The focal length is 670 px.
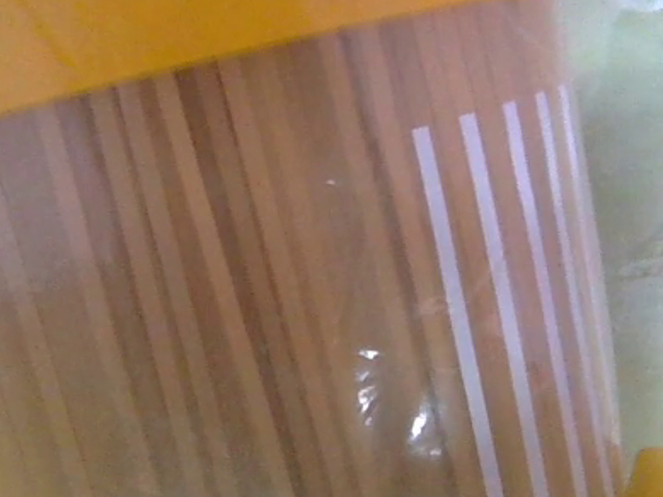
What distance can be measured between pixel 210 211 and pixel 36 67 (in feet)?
0.068

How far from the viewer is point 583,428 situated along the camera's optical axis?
0.081 metres

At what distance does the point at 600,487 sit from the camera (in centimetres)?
8.3

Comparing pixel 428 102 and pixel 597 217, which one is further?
pixel 597 217

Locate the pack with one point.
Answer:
(251, 332)

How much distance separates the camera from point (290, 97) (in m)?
0.062

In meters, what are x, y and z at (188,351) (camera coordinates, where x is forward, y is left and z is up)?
(0.067, 0.014, -0.010)

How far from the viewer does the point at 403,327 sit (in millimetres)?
68

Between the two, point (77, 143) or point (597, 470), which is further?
point (597, 470)

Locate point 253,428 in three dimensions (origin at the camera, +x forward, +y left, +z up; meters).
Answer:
(0.069, 0.008, -0.018)

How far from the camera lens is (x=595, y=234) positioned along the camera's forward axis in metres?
0.096

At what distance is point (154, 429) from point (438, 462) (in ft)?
0.098

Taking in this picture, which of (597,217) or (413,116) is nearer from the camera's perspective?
(413,116)

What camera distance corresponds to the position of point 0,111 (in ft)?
0.199

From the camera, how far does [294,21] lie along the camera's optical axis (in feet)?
0.197

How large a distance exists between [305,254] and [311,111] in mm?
14

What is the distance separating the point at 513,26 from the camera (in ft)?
0.232

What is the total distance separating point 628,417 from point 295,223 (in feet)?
0.236
